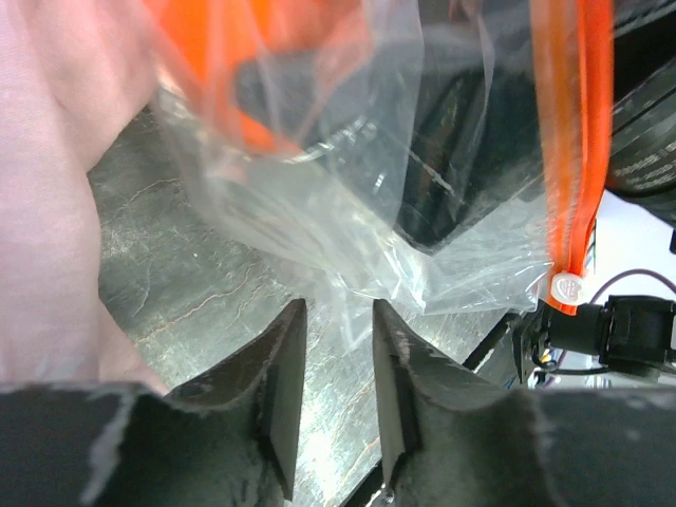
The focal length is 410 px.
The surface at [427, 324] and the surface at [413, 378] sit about 239 millimeters from each other.
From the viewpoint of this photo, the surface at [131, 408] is 33 millimeters away.
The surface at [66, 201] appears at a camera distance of 91 millimeters.
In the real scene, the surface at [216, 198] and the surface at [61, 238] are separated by 81 millimeters, point to point.
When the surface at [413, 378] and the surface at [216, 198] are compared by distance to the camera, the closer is the surface at [413, 378].
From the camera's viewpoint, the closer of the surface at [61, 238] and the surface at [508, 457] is the surface at [508, 457].
